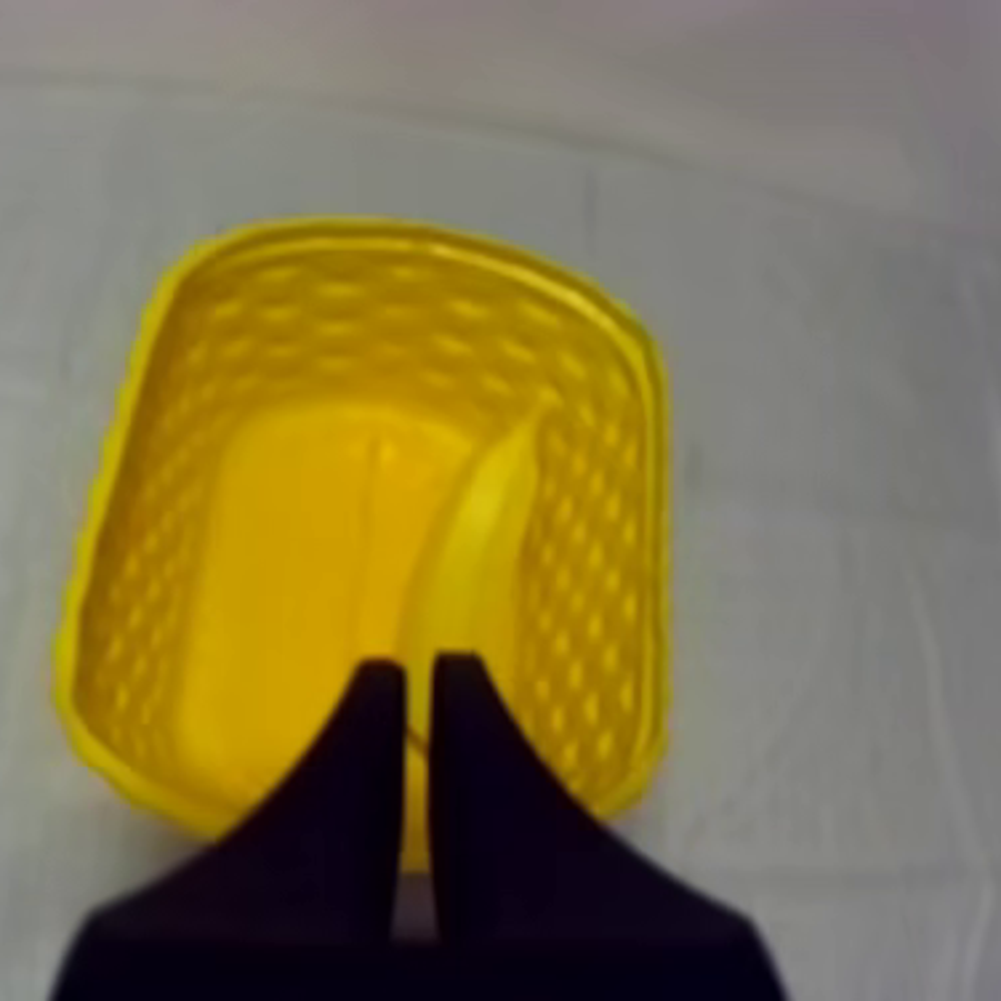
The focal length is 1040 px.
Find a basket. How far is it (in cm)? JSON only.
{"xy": [235, 398], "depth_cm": 41.0}
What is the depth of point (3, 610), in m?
0.38
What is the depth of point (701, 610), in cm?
43.5
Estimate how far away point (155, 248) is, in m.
0.46
